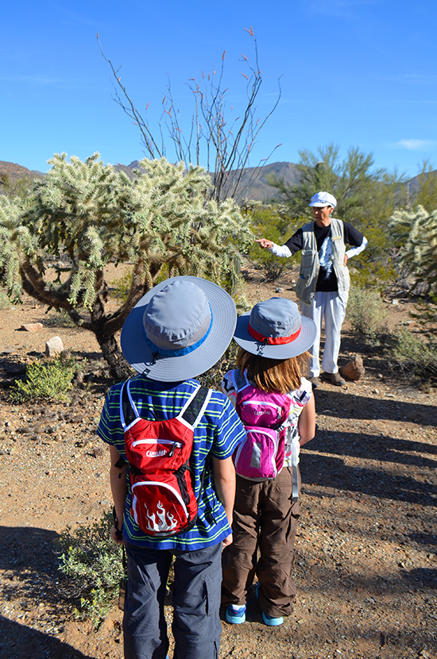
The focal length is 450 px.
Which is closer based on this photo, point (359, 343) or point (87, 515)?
point (87, 515)

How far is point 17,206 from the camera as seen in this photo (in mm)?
4191

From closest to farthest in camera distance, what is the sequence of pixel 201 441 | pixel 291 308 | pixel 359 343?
pixel 201 441, pixel 291 308, pixel 359 343

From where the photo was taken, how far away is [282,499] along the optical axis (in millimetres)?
1935

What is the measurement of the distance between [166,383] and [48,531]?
1.92 m

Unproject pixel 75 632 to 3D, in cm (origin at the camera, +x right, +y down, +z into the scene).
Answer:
(-65, 138, 206)

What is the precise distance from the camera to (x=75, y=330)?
698 cm

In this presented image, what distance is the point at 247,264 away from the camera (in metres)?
11.9

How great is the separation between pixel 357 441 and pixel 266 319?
2544 millimetres

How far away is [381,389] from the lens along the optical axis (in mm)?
5039

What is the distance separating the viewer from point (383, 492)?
321 cm

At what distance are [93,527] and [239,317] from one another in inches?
58.1

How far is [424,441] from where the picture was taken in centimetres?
396

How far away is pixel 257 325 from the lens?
6.13 ft

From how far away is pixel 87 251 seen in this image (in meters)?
3.98

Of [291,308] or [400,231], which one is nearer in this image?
[291,308]

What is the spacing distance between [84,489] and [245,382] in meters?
1.90

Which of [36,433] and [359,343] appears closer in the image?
[36,433]

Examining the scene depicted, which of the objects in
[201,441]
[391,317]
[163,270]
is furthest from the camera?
[391,317]

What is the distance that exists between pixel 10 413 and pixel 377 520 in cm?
330

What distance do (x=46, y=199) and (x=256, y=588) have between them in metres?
3.31

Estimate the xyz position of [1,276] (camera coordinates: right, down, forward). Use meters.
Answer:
(-1.97, -0.48, 4.11)

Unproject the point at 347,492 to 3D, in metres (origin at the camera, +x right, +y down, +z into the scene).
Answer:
(0.91, 1.16, 3.21)
